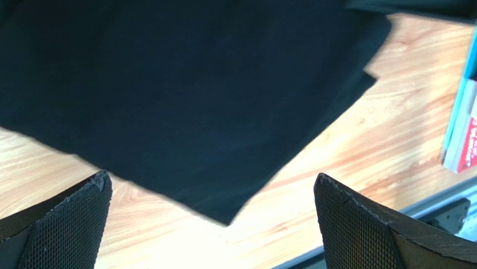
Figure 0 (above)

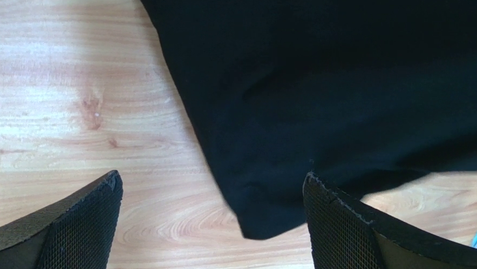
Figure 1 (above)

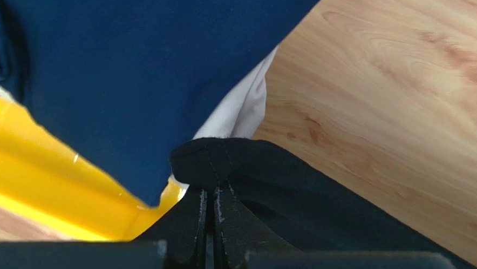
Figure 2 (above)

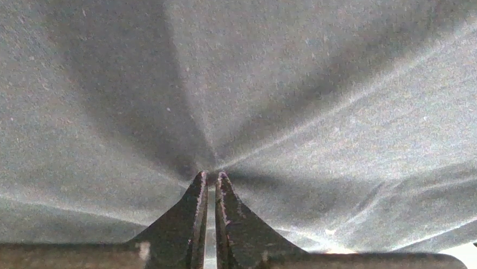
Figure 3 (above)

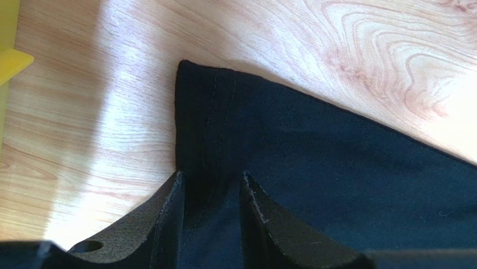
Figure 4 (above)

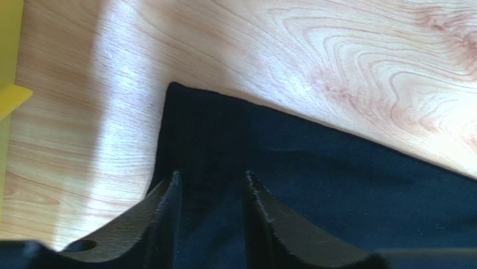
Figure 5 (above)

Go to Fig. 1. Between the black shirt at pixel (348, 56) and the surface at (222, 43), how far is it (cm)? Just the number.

10.7

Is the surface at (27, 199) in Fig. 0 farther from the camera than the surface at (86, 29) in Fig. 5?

Yes.

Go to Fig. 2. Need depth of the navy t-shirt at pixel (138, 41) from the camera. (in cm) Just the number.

21.4

